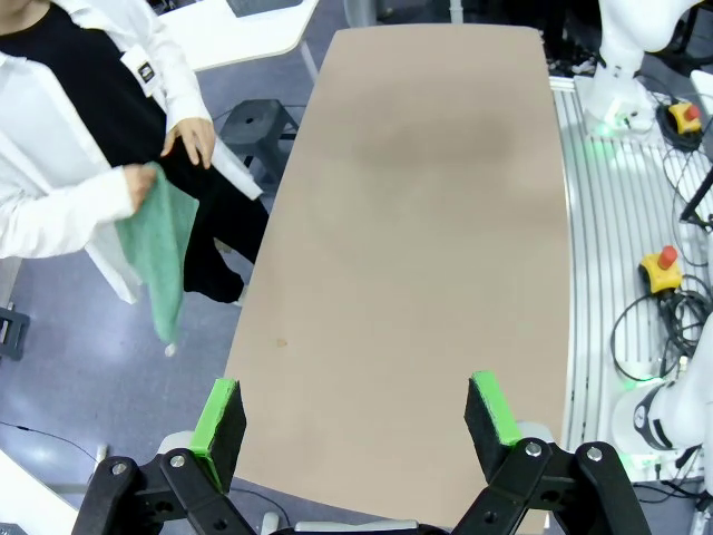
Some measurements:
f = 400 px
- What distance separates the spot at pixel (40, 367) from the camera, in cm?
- Its depth is about 199.5 centimeters.
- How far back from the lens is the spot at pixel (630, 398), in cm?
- 60.8 centimeters or so.
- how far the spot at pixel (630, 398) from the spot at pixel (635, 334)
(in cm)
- Looks like 15.1 centimeters.
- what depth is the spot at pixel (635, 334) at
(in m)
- About 0.691 meters from the camera.
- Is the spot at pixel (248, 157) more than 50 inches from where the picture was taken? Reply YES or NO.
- YES.
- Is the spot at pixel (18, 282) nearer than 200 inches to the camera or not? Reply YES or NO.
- YES.
